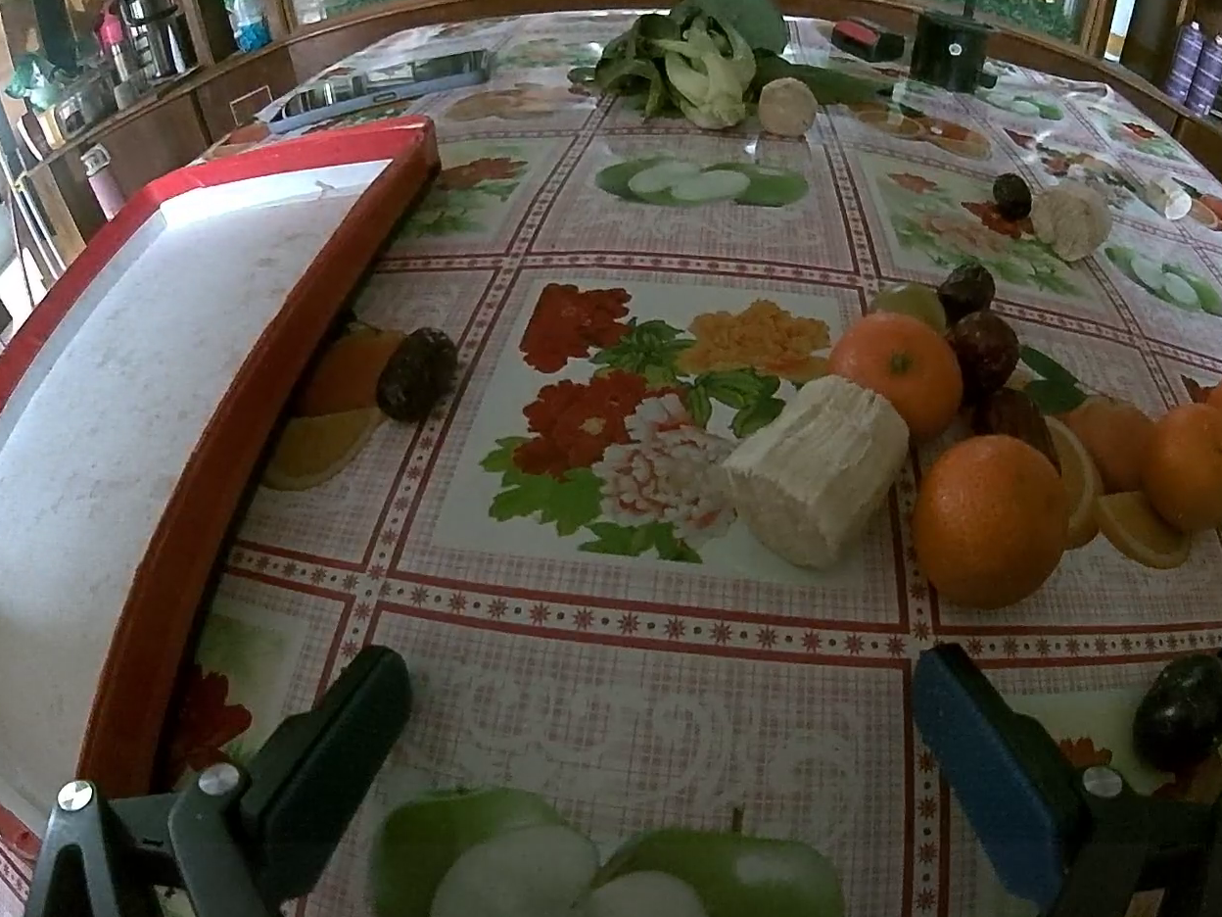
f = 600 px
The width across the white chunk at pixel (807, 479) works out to 3cm.
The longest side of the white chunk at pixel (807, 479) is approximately 4cm.
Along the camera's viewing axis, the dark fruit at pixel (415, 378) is 14cm out.
